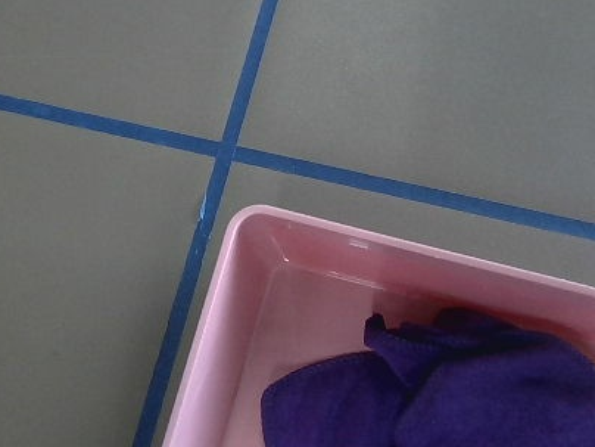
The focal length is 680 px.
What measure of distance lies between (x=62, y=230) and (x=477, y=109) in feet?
0.871

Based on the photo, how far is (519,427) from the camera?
0.346 m

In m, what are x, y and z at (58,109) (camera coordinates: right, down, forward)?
(-0.151, -0.072, 0.437)

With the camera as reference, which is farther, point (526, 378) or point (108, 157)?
point (108, 157)

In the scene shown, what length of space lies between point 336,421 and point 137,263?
5.84 inches

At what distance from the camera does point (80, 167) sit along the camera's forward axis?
0.429 metres

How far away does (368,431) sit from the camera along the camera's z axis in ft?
1.211

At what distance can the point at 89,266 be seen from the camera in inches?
16.37

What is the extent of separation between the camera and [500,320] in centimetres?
36.6

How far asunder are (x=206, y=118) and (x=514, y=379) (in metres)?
0.237

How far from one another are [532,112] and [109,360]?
0.294 m

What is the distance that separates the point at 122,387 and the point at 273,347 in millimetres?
88

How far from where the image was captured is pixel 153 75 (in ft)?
1.436

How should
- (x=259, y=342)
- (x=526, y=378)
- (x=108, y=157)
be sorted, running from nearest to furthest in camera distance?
(x=526, y=378) → (x=259, y=342) → (x=108, y=157)

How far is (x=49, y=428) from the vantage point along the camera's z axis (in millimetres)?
399

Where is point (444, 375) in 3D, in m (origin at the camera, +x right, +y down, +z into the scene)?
(0.076, 0.079, 0.354)

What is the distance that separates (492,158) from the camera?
16.20 inches

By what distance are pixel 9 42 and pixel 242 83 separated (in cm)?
15.6

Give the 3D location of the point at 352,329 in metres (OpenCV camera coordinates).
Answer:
(0.032, 0.061, 0.393)

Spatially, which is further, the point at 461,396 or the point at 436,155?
the point at 436,155

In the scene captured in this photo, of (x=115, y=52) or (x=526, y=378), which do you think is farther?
(x=115, y=52)

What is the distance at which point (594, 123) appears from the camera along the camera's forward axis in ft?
1.349

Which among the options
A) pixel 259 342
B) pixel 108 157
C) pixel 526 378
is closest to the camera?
pixel 526 378
